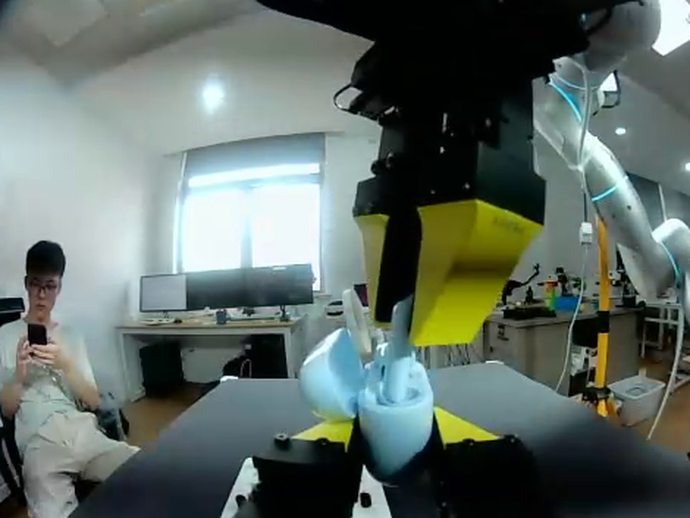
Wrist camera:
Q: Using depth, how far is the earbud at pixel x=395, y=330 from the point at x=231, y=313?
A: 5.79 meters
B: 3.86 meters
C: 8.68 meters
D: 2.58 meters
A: D
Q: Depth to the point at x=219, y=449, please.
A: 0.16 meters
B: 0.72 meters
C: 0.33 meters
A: C
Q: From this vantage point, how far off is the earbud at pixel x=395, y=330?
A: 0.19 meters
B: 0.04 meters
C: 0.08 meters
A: C
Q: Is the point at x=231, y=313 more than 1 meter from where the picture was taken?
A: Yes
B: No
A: A
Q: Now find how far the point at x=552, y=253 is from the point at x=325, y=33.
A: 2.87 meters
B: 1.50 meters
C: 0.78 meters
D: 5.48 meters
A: A
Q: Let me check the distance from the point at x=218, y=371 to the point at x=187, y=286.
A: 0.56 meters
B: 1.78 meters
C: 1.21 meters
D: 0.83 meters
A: D
